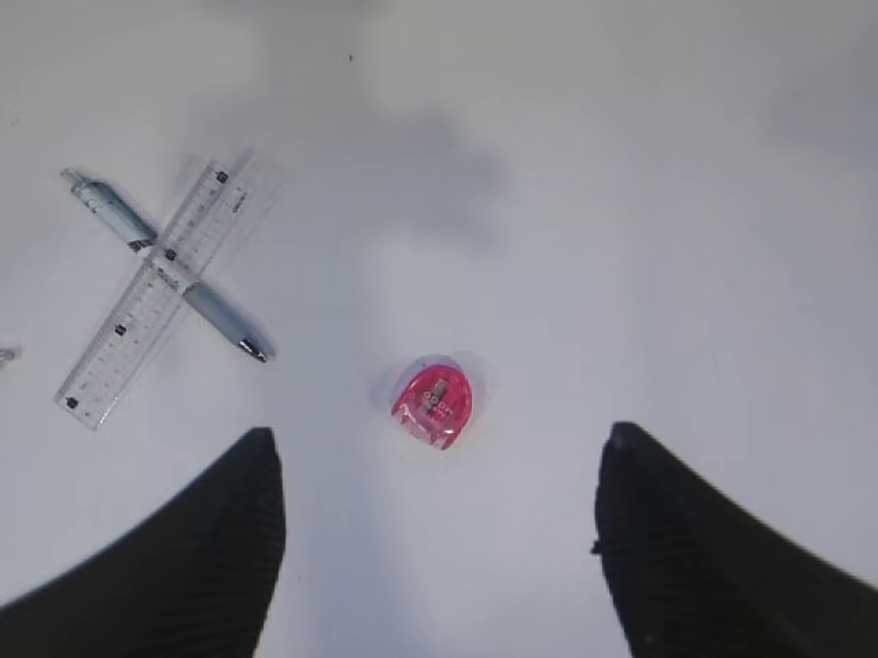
**Please report the distance between the fingertips and the pen.**
~12.4 inches

